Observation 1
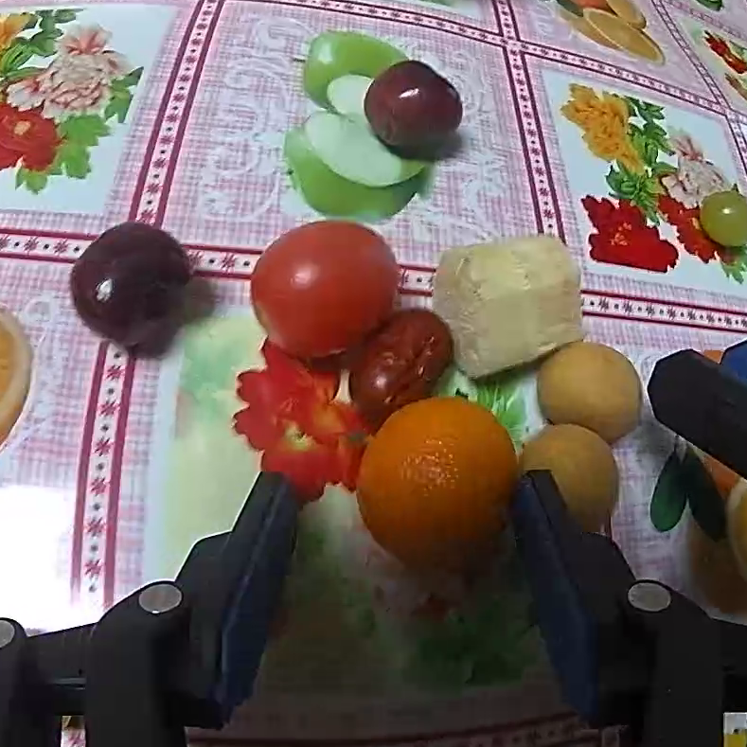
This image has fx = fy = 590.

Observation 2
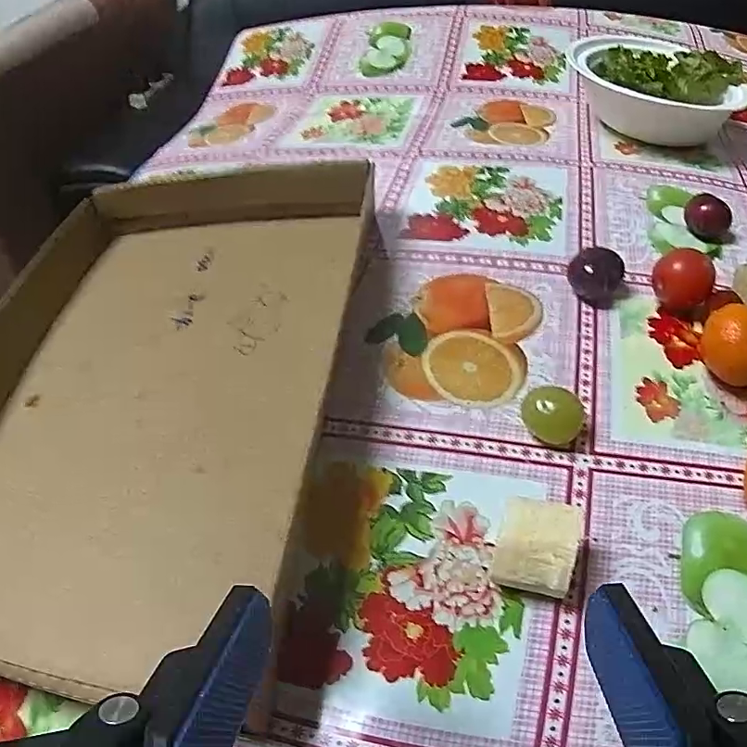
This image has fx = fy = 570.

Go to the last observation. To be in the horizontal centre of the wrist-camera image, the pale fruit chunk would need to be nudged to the left.
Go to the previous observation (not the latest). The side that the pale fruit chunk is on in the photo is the right.
